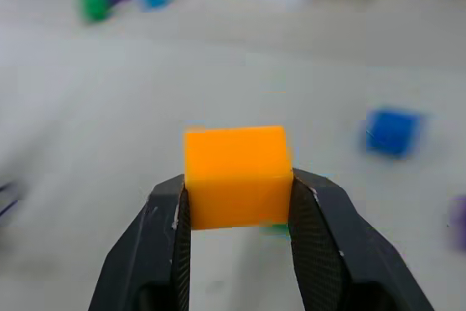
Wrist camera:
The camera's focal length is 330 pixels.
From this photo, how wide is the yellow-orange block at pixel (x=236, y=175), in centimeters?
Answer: 2.9 centimeters.
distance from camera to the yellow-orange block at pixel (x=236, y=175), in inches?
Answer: 3.4 inches.
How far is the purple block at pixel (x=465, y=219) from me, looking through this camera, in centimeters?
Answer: 19.2 centimeters.
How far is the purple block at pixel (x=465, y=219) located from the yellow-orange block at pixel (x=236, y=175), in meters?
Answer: 0.183 meters.
